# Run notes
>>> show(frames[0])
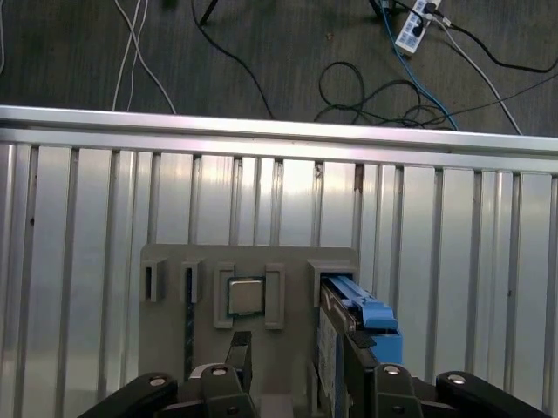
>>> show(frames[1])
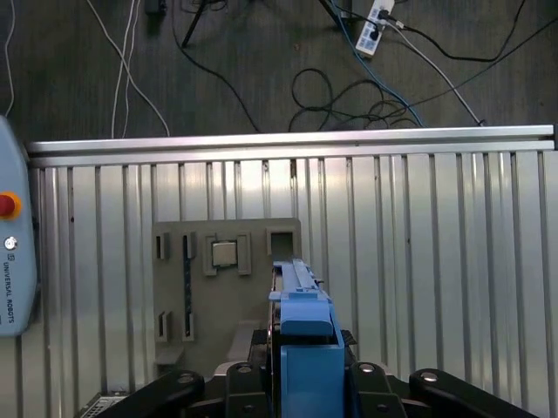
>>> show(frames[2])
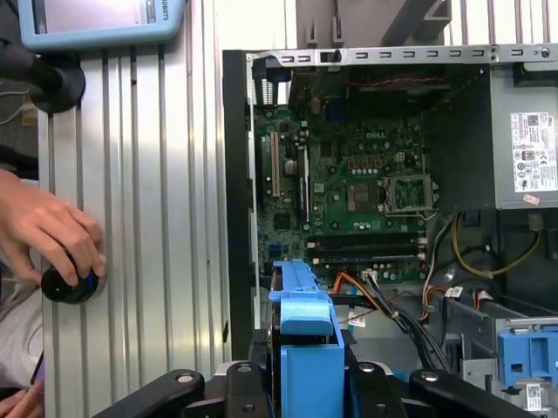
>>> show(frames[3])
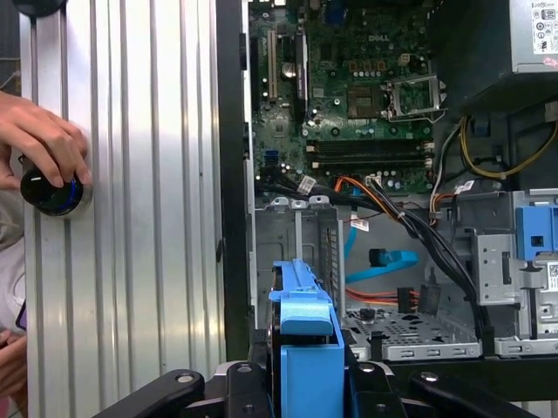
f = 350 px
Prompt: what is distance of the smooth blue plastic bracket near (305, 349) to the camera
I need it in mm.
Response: 116

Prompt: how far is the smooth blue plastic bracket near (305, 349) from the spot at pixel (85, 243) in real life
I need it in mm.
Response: 427

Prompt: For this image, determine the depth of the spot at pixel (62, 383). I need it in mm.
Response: 445

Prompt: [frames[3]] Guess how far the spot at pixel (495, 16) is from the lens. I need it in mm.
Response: 321

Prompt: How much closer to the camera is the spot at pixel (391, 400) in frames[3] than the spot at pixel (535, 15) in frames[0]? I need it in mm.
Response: 1132

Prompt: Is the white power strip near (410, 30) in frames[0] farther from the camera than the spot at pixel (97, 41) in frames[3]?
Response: Yes.

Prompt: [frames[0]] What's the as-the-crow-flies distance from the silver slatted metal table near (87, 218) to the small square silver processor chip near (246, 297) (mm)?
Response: 174

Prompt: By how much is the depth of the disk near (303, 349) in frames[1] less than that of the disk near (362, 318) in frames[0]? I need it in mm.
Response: 65

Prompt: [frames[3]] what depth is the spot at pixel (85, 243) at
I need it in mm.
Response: 453

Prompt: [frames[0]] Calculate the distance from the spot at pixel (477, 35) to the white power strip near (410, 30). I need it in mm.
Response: 255

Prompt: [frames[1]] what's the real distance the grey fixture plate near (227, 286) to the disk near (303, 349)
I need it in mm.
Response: 375

